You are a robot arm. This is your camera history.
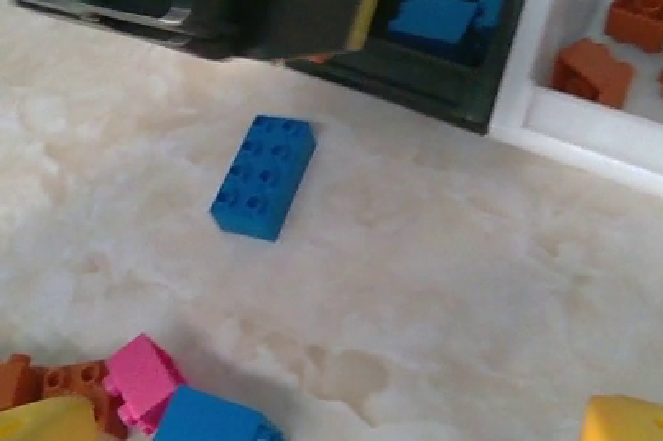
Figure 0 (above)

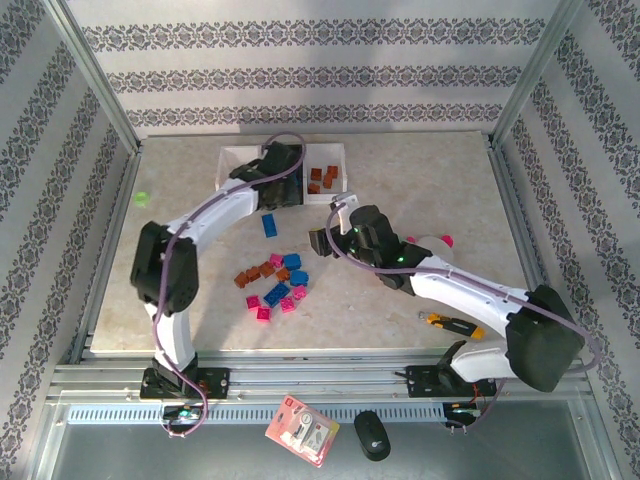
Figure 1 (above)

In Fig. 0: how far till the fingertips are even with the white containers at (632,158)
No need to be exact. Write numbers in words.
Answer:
eighteen centimetres
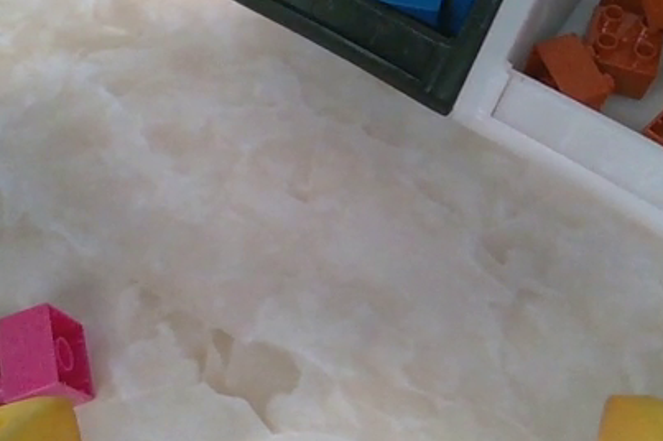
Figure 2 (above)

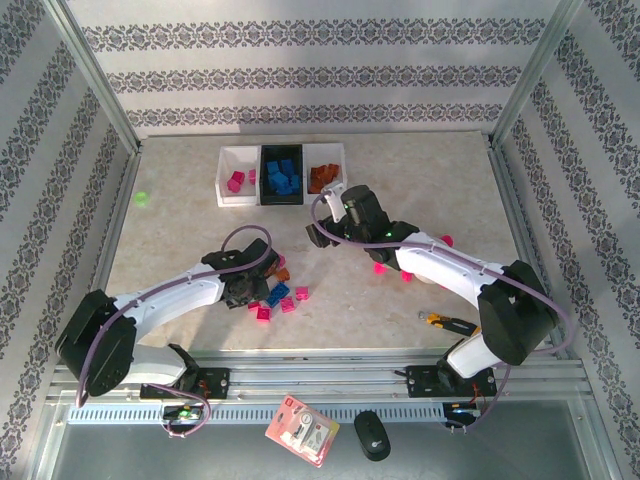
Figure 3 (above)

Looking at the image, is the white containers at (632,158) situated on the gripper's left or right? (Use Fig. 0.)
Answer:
right
